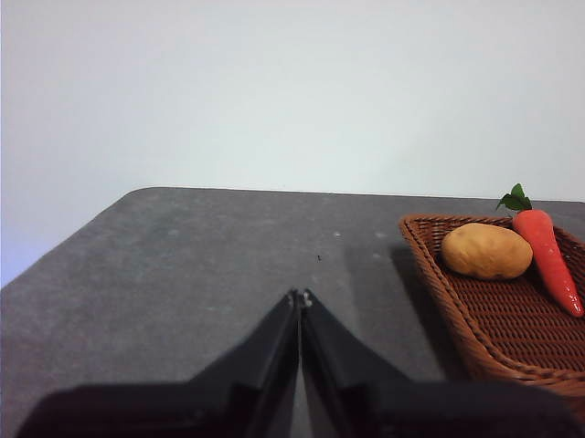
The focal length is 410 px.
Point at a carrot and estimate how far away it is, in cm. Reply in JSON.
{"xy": [533, 224], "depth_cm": 47.6}
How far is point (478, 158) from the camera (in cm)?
77.2
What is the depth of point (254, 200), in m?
0.747
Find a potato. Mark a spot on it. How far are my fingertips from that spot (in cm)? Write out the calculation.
Where the fingertips would meet: pixel (299, 303), depth ~ 13.3 cm
Potato: pixel (482, 251), depth ~ 45.3 cm
Ahead = object depth - fingertip depth = 45.3 - 13.3 = 32.0 cm
Right of the fingertips ~ 19.9 cm
Down from the fingertips ~ 0.8 cm
Straight-line distance = sqrt(ahead**2 + right**2 + down**2) = sqrt(32.0**2 + 19.9**2 + 0.8**2) = 37.7 cm
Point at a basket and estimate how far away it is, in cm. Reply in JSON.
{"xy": [510, 332], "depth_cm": 38.4}
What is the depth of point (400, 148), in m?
0.761
